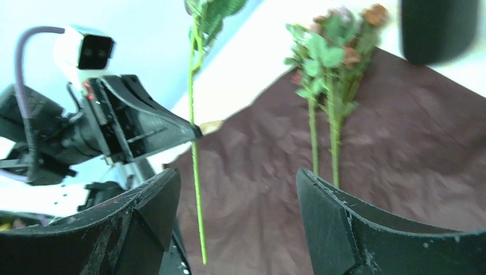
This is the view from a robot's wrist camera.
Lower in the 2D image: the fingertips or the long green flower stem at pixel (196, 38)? the fingertips
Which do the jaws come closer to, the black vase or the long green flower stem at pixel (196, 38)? long green flower stem
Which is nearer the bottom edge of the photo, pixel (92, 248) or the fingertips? pixel (92, 248)
